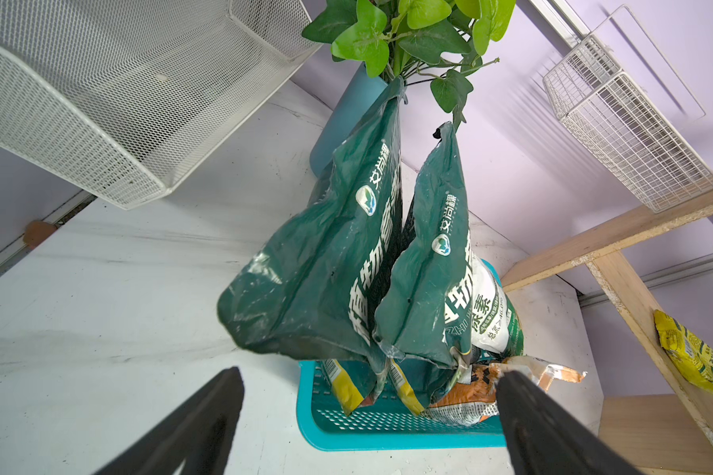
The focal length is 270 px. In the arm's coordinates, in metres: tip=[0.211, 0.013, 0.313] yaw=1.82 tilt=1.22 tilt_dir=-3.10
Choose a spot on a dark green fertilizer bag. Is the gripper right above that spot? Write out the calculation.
Dark green fertilizer bag: pixel (297, 305)
Spot straight below the gripper: (251, 443)
Gap right in the picture ≈ -0.030 m, ignoring height (the point only appears right of the landing spot because of the viewpoint)
Gap up in the picture ≈ 0.028 m
Picture right, in the arm's axes = (cos(yaw), sin(yaw)) = (cos(1.82), sin(1.82)) = (-0.247, 0.969)
Picture up, in the arm's axes = (-sin(yaw), cos(yaw)) = (-0.969, -0.247)
Move = gap right × picture right + gap up × picture up = -0.030 × (-0.247, 0.969) + 0.028 × (-0.969, -0.247) = (-0.020, -0.036) m
Target = tip + move = (0.211, 0.013) + (-0.020, -0.036) = (0.191, -0.023) m
Length of the move = √((-0.020)² + (-0.036)²) = 0.041 m
Lined up (within 0.02 m)? 0.041 ≥ 0.02, so no
